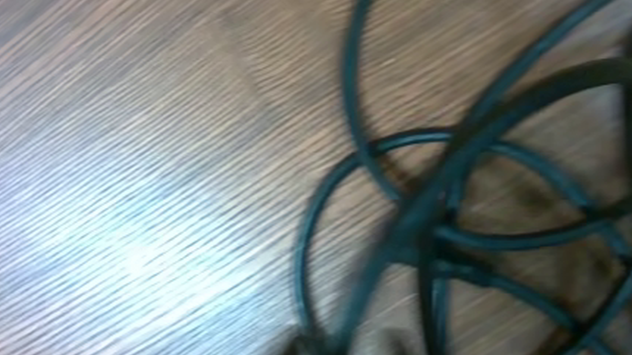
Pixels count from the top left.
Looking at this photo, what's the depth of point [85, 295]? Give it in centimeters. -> approx. 20.4 centimeters
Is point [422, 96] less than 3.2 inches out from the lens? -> nope
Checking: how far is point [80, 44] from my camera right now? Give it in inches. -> approx. 8.0 inches
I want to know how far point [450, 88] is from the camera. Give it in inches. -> approx. 7.1 inches
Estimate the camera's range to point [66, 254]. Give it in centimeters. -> approx. 20.6 centimeters
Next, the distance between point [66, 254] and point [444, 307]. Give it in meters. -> approx. 0.156 meters
